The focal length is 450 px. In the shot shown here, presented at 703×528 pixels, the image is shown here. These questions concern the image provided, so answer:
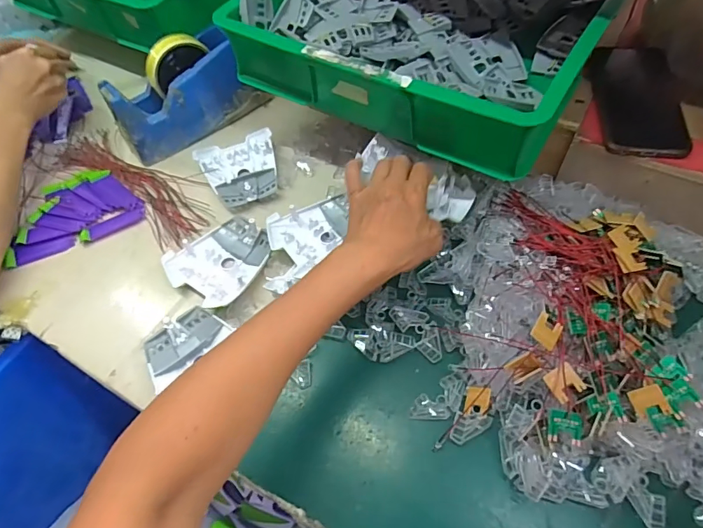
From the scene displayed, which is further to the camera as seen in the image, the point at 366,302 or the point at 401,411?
the point at 366,302

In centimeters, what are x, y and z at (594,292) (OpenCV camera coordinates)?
(22.8, 2.7, 41.3)

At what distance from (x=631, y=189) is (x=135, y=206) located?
0.581m

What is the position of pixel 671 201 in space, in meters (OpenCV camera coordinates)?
(0.337, -0.065, 0.462)

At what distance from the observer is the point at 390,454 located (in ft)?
1.290

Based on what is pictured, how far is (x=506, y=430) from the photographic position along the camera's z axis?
0.386 meters

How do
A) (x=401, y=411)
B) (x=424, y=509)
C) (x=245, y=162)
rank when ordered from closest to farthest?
(x=424, y=509), (x=401, y=411), (x=245, y=162)

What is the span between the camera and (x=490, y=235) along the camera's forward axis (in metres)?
0.458

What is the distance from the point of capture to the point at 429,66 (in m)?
0.483

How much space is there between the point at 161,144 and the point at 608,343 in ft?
1.862

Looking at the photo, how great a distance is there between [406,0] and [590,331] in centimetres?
42.7

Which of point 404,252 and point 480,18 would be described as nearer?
point 404,252

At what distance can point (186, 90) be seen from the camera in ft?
1.892

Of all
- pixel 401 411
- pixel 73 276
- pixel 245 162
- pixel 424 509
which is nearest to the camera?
pixel 424 509

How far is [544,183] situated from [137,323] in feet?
1.547

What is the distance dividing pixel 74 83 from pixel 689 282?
871 mm

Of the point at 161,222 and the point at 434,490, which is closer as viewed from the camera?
the point at 434,490

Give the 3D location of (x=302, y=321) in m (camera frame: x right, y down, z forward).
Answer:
(-0.035, 0.041, 0.318)

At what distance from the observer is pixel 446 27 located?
1.689ft

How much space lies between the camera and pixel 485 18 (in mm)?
539

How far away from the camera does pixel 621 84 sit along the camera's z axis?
1.929 feet

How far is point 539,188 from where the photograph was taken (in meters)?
0.492

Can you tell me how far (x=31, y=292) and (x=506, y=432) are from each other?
0.530 m
